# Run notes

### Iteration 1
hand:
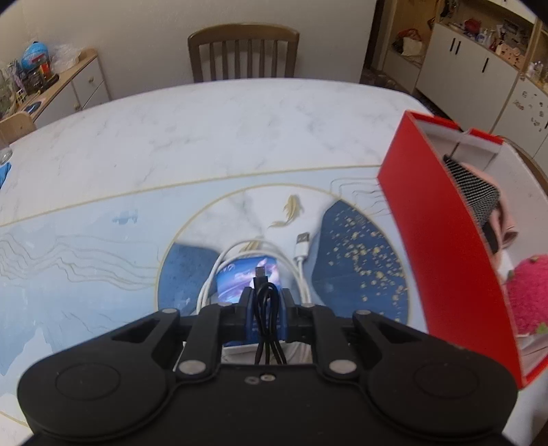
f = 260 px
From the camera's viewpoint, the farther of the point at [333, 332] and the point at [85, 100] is the point at [85, 100].

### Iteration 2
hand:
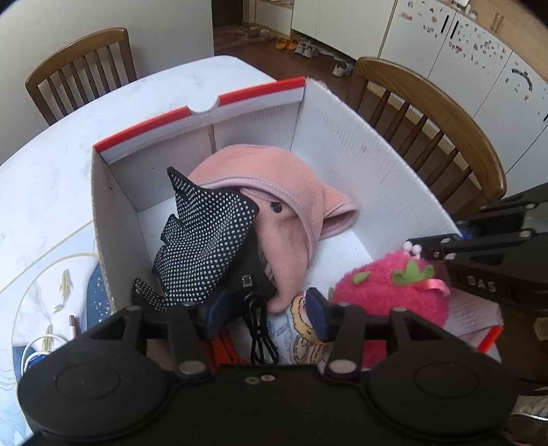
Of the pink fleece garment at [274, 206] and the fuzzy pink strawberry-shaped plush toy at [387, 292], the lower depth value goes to the fuzzy pink strawberry-shaped plush toy.

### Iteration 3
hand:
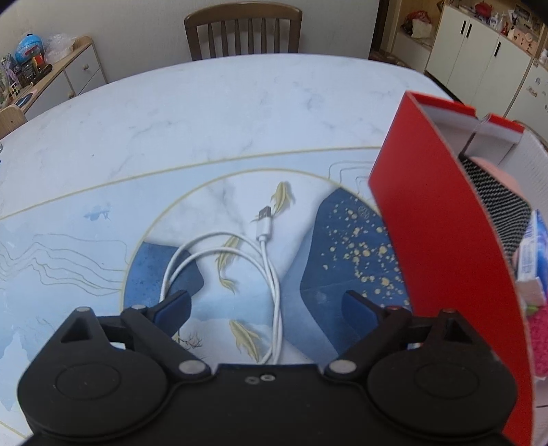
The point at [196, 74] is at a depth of 35 cm.

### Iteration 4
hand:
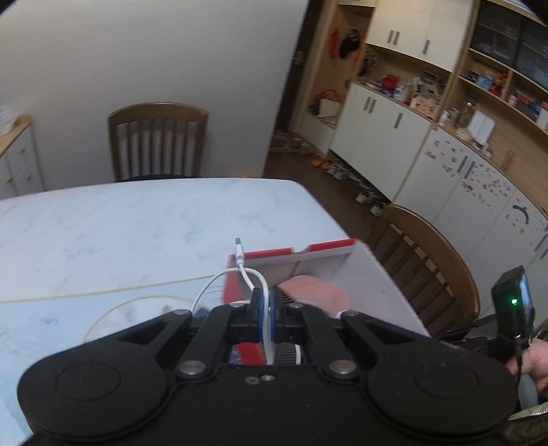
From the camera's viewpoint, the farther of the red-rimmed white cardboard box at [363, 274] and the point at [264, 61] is the point at [264, 61].

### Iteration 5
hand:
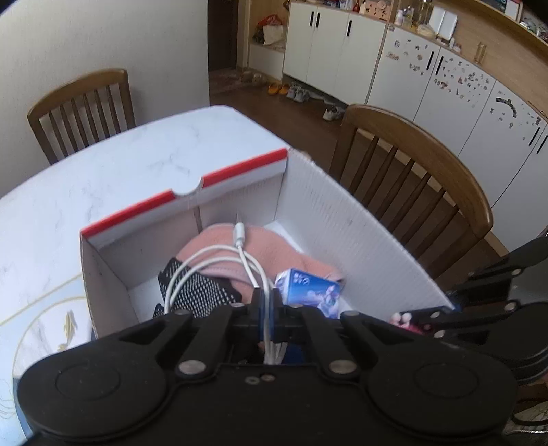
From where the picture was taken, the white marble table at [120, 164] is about 35 cm away.
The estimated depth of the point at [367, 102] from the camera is 155 cm.
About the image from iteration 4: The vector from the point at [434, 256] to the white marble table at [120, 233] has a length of 76 cm.
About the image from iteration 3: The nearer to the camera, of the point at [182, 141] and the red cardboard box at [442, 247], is the red cardboard box at [442, 247].
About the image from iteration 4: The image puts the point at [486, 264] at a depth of 121 cm.
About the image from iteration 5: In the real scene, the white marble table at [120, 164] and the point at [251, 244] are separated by 30 cm, point to point.
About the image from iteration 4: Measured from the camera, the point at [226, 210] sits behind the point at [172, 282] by 15 cm.
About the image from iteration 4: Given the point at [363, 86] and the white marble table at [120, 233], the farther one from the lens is the point at [363, 86].
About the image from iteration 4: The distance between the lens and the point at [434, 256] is 61 cm.
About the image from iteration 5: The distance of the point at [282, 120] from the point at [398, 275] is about 184 cm.
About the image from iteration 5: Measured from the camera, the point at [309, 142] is 162 cm away.
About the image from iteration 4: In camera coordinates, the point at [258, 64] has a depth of 97 cm.
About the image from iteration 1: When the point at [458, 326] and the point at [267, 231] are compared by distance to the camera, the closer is the point at [458, 326].
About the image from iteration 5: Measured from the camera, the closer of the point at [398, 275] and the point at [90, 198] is the point at [398, 275].
